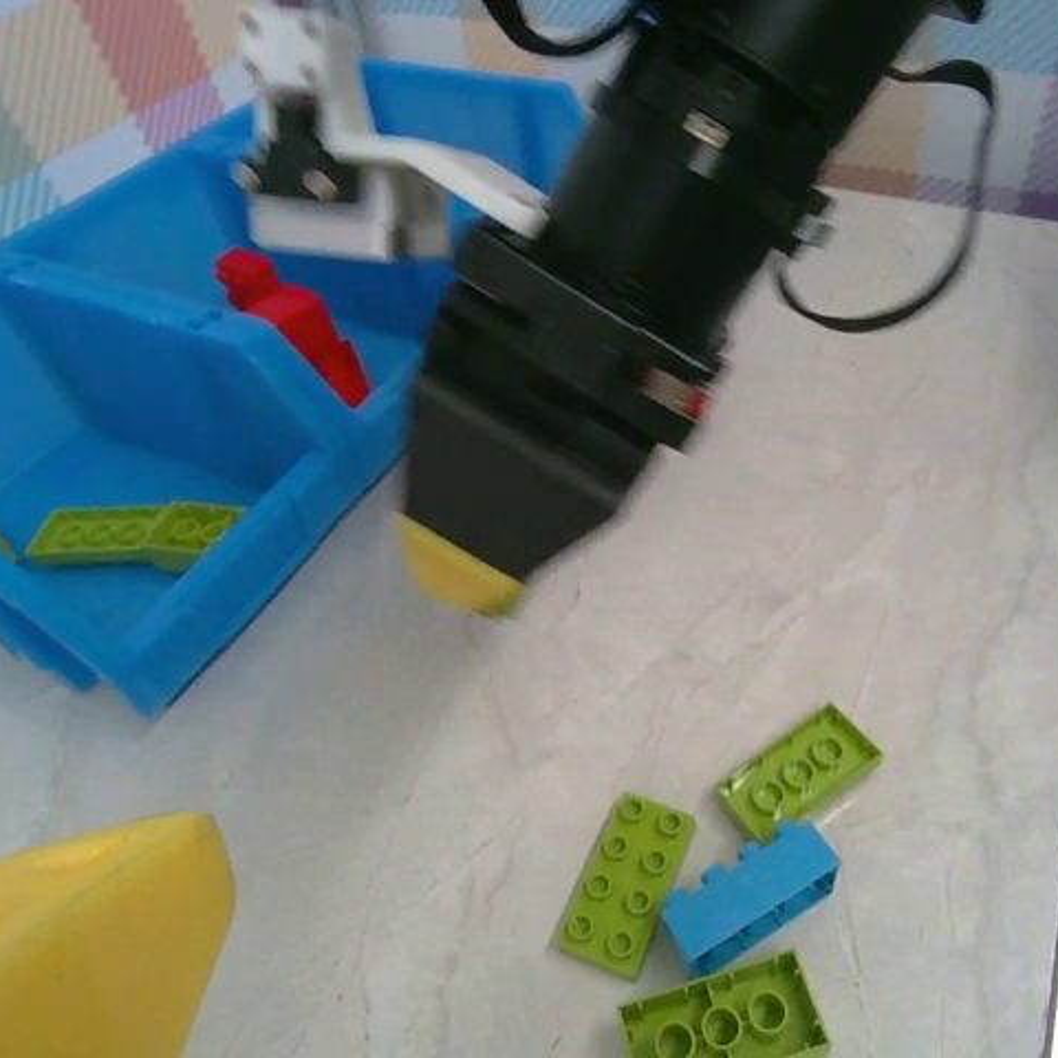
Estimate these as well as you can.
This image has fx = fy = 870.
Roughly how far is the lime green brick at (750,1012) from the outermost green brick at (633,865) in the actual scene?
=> 6.8 cm
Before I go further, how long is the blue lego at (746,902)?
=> 6.3 cm
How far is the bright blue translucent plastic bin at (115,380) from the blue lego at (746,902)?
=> 42.5 cm
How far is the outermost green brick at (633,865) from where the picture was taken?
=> 32.8 cm
